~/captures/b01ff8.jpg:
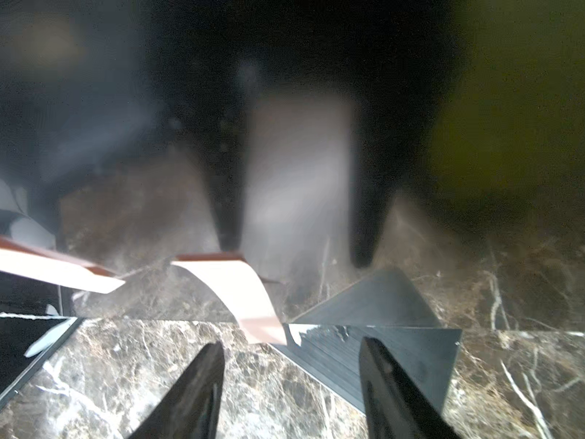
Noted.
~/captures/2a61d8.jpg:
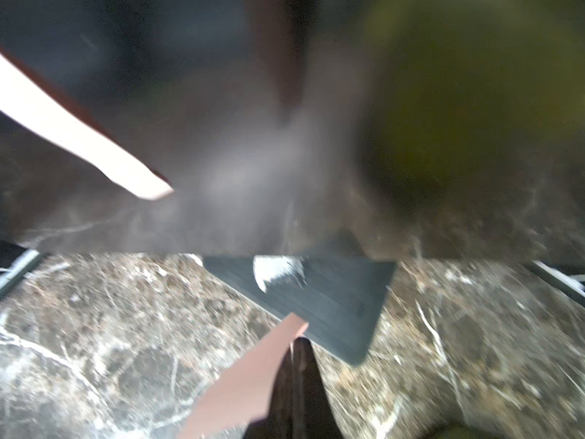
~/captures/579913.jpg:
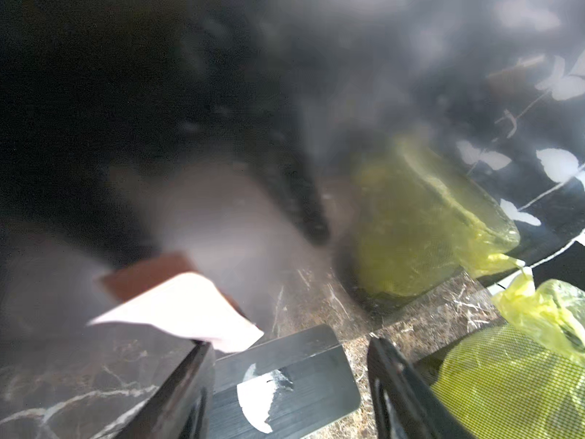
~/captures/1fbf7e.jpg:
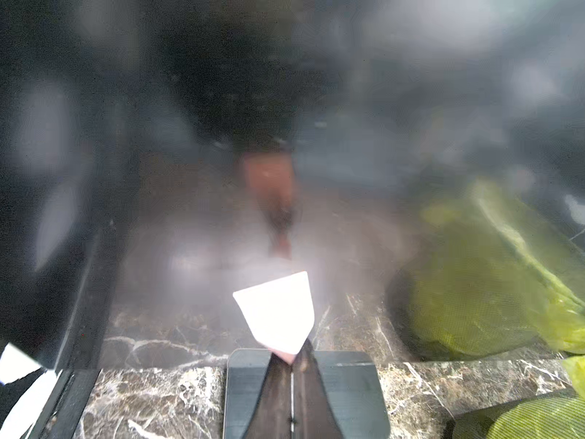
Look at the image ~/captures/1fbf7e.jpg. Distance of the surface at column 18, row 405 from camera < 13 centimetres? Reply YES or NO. NO
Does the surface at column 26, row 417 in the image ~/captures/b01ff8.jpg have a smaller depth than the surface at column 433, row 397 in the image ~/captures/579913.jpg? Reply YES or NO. NO
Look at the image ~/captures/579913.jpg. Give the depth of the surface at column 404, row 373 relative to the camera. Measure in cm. 7.6
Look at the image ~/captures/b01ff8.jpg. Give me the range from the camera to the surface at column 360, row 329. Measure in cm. 30.8
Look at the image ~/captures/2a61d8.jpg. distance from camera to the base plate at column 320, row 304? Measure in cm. 34.8
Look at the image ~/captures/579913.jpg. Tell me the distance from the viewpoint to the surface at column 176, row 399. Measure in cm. 6.8
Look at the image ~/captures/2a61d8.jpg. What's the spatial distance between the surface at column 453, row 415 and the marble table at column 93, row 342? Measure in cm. 47.1
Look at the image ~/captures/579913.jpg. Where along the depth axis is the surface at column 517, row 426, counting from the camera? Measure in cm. 31.9
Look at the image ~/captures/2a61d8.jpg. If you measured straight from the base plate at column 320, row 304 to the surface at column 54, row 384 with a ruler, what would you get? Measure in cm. 32.5
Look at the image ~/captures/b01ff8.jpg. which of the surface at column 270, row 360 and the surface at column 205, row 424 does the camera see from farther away surface at column 270, row 360
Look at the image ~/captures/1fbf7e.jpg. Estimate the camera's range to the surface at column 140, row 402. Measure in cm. 29.8
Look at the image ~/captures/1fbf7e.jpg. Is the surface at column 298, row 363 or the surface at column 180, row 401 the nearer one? surface at column 298, row 363
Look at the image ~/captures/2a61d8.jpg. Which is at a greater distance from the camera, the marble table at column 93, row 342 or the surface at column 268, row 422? marble table at column 93, row 342
